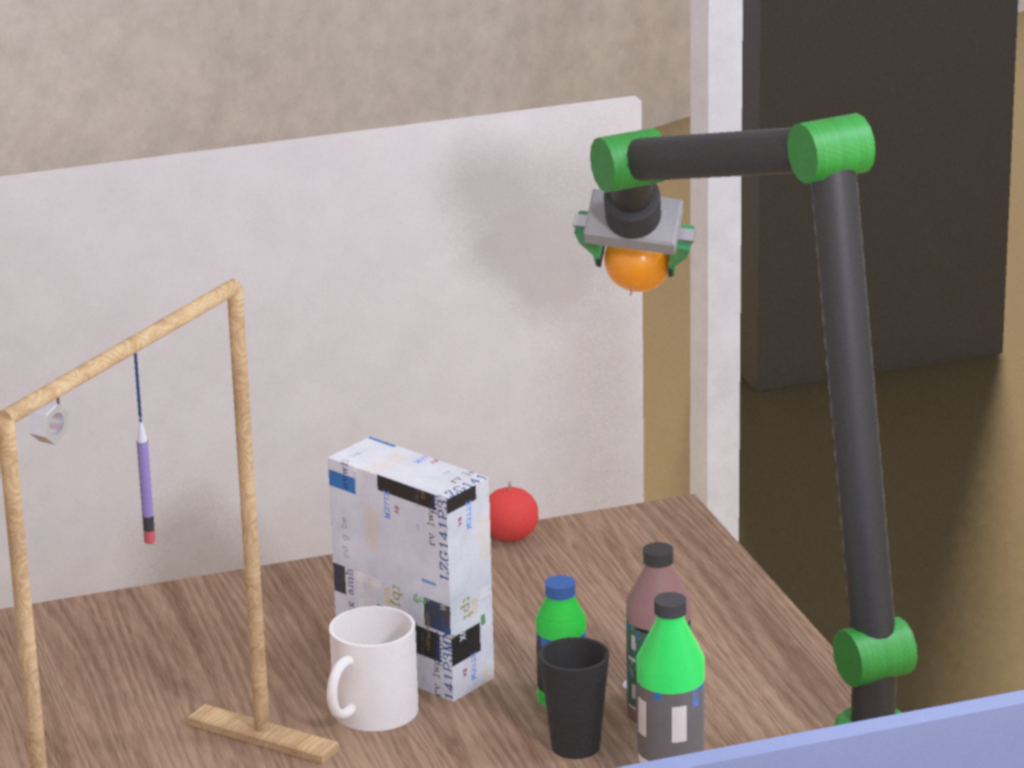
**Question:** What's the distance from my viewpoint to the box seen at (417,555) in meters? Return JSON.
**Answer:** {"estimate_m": 3.08}

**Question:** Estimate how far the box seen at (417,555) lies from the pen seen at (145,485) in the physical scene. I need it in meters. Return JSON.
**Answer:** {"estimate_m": 0.38}

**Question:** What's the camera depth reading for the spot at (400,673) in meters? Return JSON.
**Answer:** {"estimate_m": 3.05}

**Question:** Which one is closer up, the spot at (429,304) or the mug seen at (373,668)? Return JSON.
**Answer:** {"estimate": "mug seen at (373,668)"}

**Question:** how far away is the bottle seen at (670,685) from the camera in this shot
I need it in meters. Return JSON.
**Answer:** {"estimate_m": 2.87}

